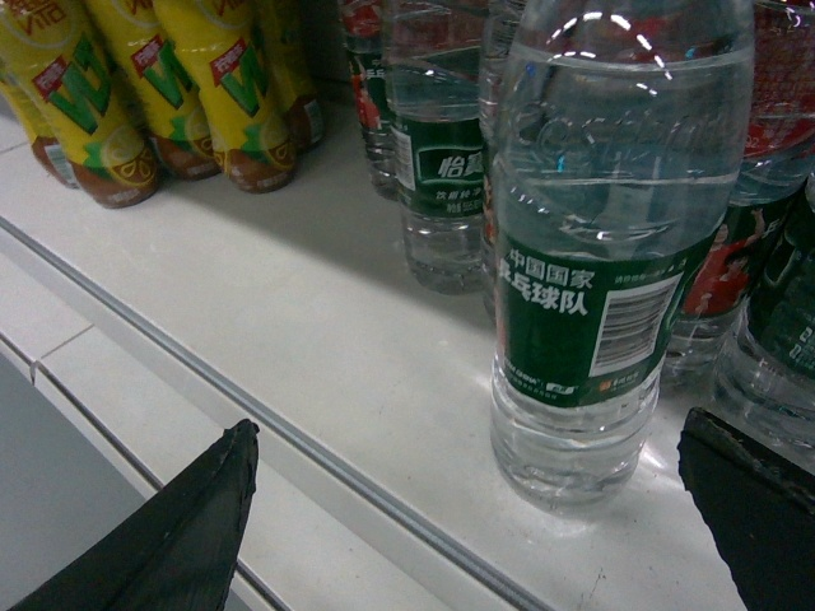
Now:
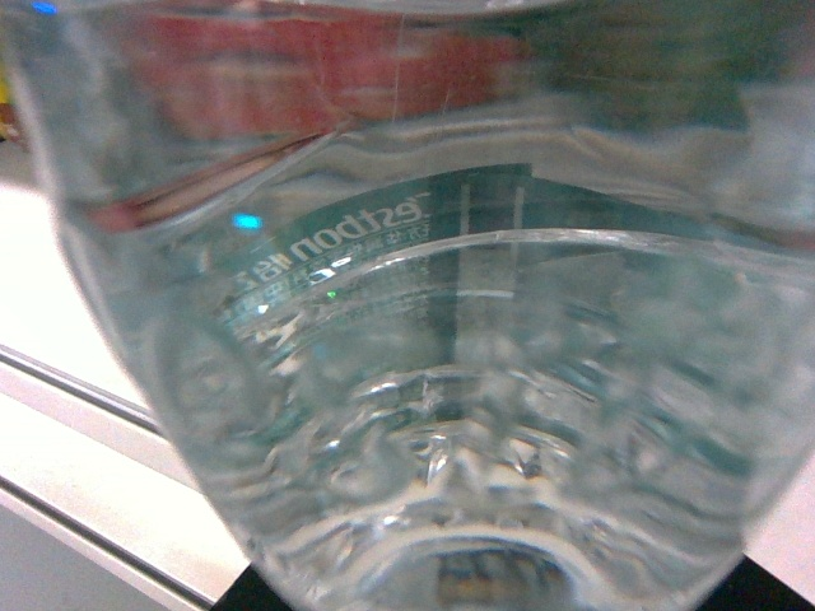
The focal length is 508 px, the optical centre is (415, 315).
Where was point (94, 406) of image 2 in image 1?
[308, 455]
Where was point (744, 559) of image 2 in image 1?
on the gripper
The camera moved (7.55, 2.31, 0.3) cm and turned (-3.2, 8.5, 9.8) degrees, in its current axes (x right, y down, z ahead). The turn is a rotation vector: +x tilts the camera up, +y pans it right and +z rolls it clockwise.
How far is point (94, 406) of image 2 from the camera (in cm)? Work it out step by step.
Match in image 1: (308, 455)
Lens distortion: small
Without the rotation = (308, 455) rotated by (3.2, -8.5, -9.8) degrees = (253, 453)
Disparity in x = 253 - 94 = 159 px
Pixels from centre = 253 - 415 = -162 px
Depth = (focal length * move right - pixels from centre * move ahead) / disparity = (508 * 7.55 - (-162) * 0.3) / 159 = (3835.4 - (-48.6)) / 159 = 3884 / 159 = 24.4 cm
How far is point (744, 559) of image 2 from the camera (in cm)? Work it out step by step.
Match in image 1: it moves with the camera, so can't triangulate
Depth ≈ 7.6 cm
